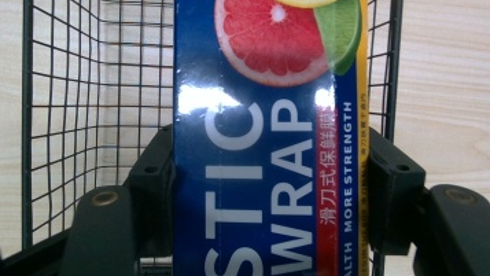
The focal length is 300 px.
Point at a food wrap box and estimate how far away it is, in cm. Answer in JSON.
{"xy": [272, 99], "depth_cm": 7.5}
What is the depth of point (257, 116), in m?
0.08
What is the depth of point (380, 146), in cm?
8.4
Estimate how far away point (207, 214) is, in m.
0.08
